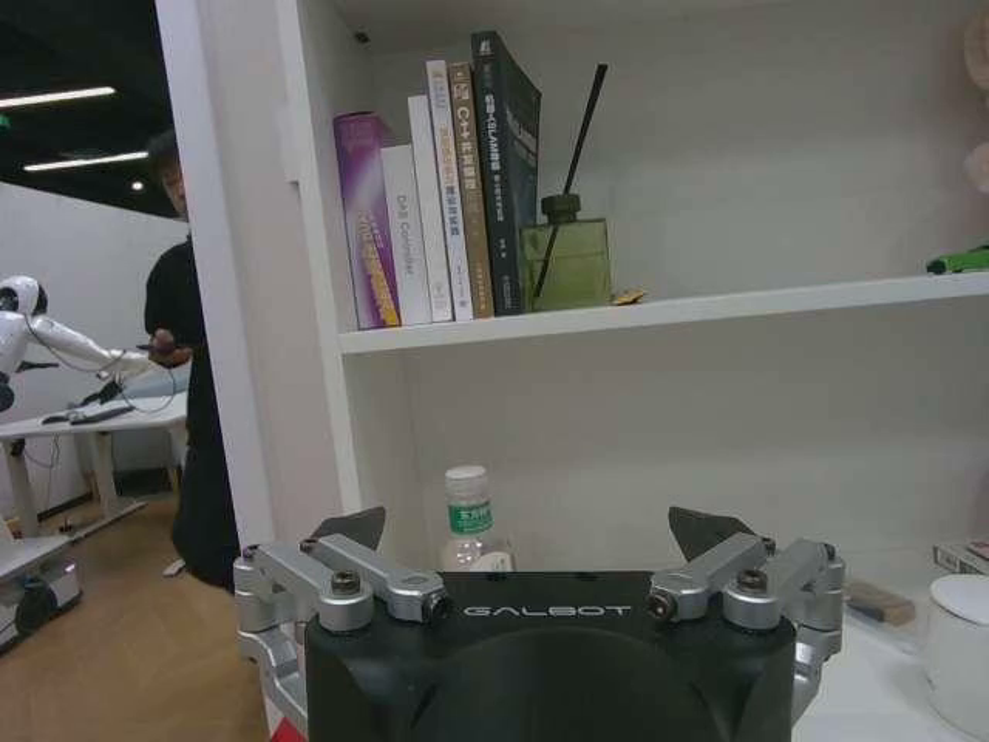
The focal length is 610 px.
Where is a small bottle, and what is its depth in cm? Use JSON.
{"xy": [472, 549], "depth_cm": 57.2}
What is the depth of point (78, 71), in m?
5.59
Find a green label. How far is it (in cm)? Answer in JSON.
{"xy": [469, 518], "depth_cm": 57.2}
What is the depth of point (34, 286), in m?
2.67
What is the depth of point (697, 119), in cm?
71.8
